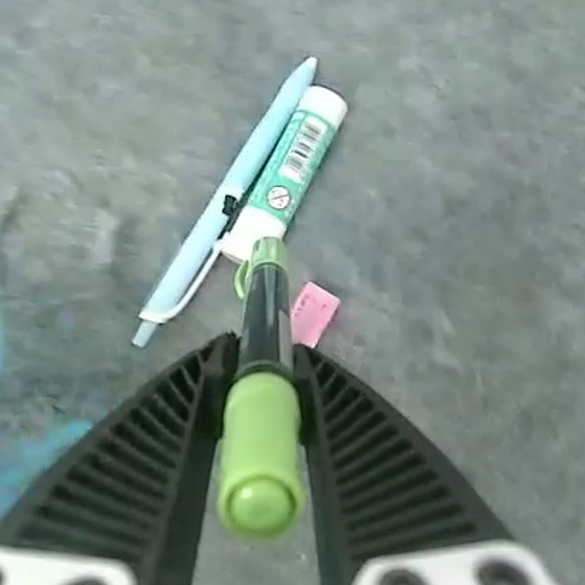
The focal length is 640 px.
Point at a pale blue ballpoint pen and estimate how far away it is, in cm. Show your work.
Pixel: (191, 262)
Endpoints: (139, 346), (317, 62)
Size in the image = √((317 - 139)² + (346 - 62)²) = 335 px
True size ≈ 14.4 cm
Depth = focal length · true size / size in the image = 640 · 14.4 / 335 = 27.5 cm
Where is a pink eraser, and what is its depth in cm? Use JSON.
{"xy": [315, 308], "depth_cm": 25.7}
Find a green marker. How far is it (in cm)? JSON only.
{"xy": [261, 492], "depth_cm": 9.4}
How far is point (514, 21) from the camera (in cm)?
30.1
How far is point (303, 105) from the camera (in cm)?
27.2
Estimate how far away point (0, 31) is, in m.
0.27
